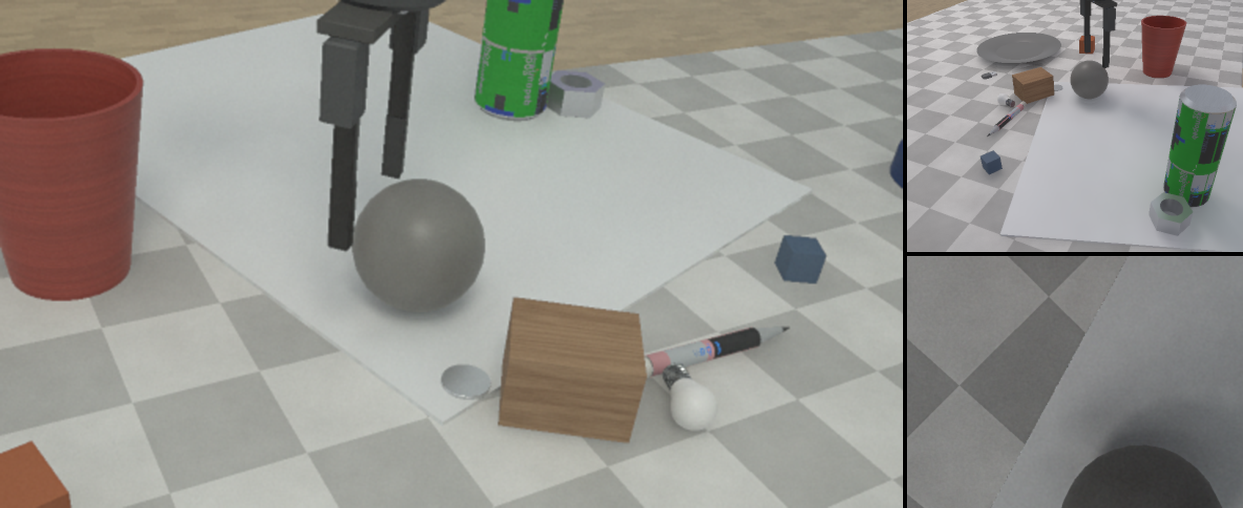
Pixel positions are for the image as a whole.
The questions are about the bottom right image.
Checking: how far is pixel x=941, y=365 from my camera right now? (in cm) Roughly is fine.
20

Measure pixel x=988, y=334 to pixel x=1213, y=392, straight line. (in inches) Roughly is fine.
4

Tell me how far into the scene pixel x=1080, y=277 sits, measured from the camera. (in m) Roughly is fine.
0.19

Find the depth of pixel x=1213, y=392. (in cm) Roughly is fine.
20

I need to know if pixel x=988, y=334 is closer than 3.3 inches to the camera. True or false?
false

